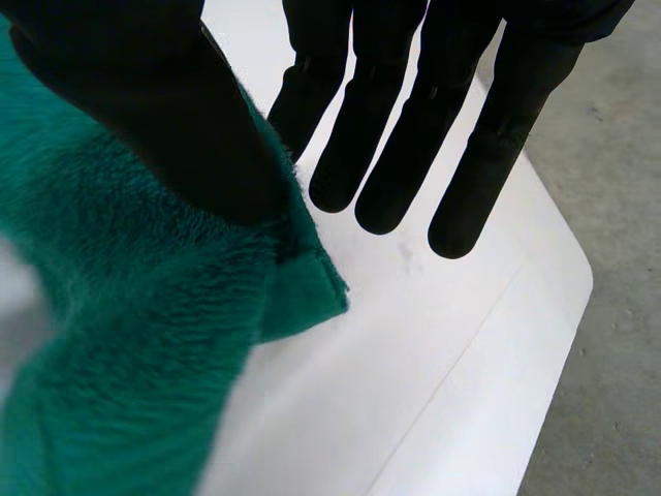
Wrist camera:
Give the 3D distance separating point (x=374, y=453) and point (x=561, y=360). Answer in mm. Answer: 318 millimeters
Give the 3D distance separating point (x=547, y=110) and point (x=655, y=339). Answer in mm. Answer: 407 millimeters
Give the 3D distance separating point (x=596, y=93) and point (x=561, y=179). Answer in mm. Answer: 131 millimeters
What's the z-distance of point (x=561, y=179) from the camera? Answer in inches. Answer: 25.0 inches
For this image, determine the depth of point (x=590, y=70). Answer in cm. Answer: 55.3 centimeters
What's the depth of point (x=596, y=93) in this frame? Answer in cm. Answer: 55.9 centimeters
